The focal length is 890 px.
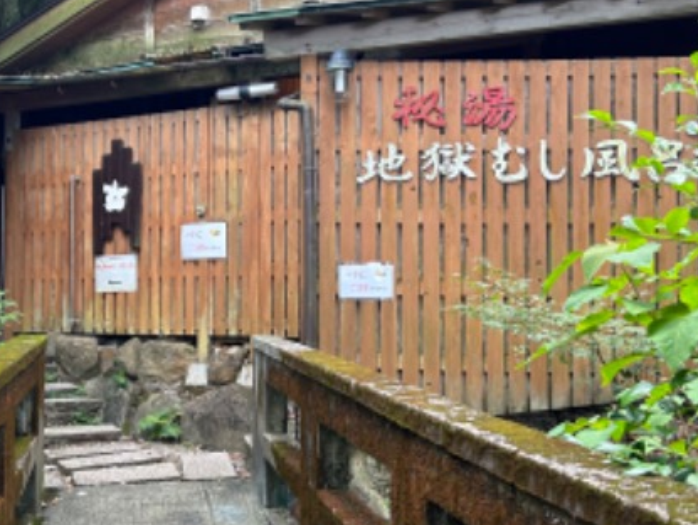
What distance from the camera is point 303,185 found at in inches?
283

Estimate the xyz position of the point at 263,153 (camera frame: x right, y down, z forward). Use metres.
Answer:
(-0.73, -0.92, 7.48)

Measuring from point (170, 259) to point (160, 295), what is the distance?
0.34 m

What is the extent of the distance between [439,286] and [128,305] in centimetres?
290

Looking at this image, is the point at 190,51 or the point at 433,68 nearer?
the point at 433,68

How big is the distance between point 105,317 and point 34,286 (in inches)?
38.9

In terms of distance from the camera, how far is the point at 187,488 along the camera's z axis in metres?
5.76

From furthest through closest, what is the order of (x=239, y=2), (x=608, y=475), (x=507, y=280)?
(x=239, y=2), (x=507, y=280), (x=608, y=475)

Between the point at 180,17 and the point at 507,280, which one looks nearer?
the point at 507,280

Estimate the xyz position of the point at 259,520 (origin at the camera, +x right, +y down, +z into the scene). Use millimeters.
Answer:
(-508, 1466, 4996)

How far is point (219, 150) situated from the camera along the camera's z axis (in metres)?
7.75

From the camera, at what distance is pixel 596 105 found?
710cm

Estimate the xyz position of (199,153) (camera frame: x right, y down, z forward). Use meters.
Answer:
(-1.34, -0.97, 7.82)

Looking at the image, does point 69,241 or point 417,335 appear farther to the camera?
point 69,241

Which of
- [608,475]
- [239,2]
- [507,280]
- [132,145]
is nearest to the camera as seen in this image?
[608,475]

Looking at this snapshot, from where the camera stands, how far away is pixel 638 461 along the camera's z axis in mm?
2167

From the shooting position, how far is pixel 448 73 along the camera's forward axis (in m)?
7.14

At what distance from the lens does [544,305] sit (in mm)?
6292

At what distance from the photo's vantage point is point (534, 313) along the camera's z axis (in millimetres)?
5825

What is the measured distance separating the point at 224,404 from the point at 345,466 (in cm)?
400

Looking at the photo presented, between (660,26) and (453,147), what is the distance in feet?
8.64

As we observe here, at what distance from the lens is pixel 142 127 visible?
316 inches

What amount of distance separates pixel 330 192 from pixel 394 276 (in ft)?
2.74
